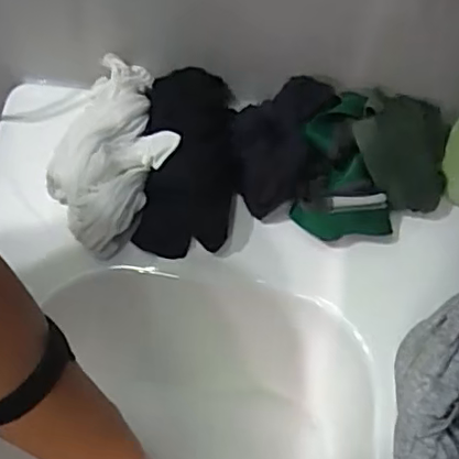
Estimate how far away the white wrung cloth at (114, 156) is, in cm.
58.8
